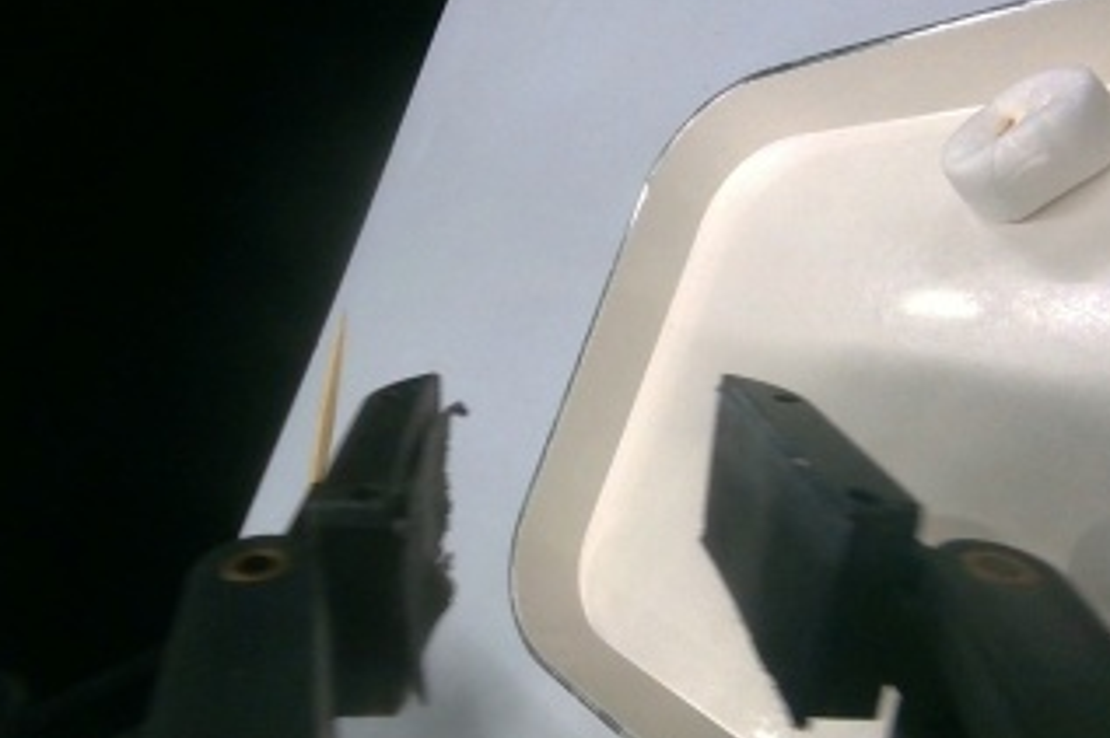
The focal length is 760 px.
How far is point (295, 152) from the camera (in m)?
1.039
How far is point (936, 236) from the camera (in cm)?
14.9
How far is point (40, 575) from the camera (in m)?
0.987
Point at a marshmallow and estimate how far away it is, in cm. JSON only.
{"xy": [1034, 141], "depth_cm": 12.0}
